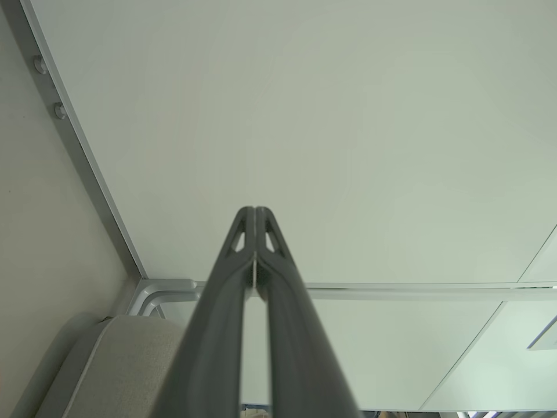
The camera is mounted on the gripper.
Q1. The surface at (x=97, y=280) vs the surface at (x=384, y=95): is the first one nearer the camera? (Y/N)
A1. N

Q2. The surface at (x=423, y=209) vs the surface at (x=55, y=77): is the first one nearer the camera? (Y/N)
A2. N

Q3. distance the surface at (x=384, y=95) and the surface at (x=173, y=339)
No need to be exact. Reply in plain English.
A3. My estimate is 66 centimetres.

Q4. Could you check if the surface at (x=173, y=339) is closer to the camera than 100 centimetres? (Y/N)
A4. Y

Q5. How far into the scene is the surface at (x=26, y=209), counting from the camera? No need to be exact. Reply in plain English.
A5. It's 51 centimetres away.

